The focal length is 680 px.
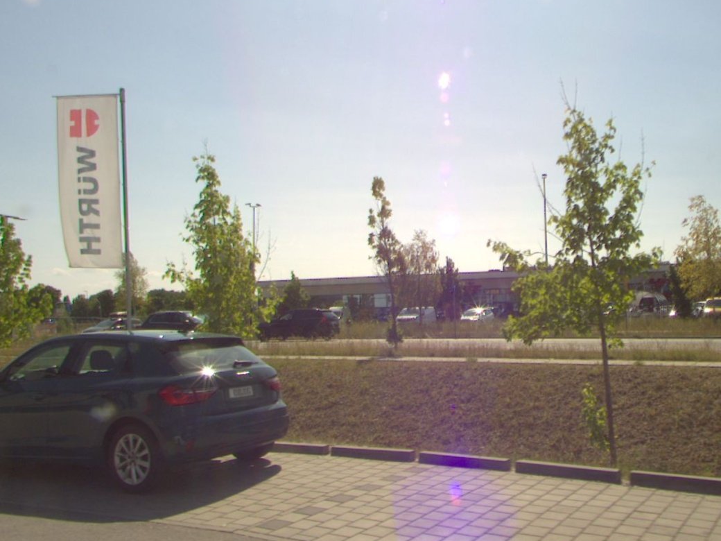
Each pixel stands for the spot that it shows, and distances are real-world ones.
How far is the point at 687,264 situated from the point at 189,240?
2929cm

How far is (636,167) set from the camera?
370 inches

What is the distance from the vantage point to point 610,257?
1016 cm

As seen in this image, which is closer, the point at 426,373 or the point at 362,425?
the point at 362,425

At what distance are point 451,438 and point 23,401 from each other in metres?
8.42

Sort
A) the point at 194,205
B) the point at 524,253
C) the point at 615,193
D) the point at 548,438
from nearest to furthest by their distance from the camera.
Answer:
the point at 615,193 < the point at 524,253 < the point at 548,438 < the point at 194,205

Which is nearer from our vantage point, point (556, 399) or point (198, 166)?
point (556, 399)

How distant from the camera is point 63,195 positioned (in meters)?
16.9

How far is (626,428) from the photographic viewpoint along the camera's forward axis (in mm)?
12206

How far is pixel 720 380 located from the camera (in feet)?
41.2

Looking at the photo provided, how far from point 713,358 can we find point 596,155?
28.8ft

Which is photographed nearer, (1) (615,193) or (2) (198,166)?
(1) (615,193)

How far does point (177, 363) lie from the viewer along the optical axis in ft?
21.2

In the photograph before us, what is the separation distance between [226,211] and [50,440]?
843 cm

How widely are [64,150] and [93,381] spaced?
11.9 meters

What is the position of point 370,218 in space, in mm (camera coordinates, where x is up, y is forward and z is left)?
(1667, 22951, -397)

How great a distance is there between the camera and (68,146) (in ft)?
56.0

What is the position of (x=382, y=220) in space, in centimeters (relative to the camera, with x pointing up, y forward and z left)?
(160, 2285, -79)

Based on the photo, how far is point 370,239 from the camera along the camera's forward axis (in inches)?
889

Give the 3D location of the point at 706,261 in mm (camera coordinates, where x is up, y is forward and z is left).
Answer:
(502, 35188, -18881)

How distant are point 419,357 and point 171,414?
556 inches

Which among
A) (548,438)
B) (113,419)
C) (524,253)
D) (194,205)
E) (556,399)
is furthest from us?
(194,205)

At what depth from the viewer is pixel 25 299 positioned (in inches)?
687
